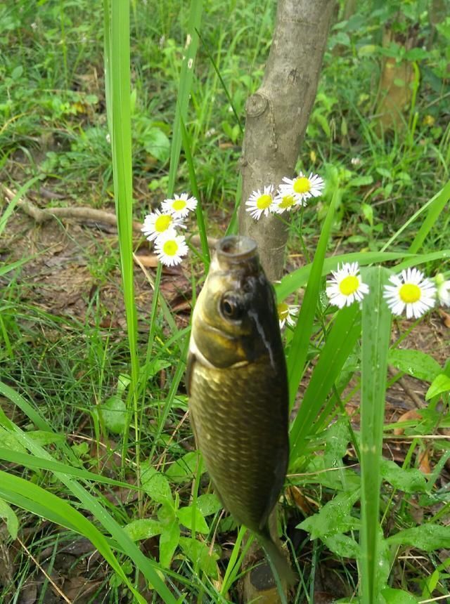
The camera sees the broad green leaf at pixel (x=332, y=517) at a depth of 39.5 cm.
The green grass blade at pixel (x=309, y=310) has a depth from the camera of 35.9 cm.
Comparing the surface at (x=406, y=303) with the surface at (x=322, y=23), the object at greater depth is the surface at (x=322, y=23).
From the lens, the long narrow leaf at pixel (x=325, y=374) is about 36.1 cm away.
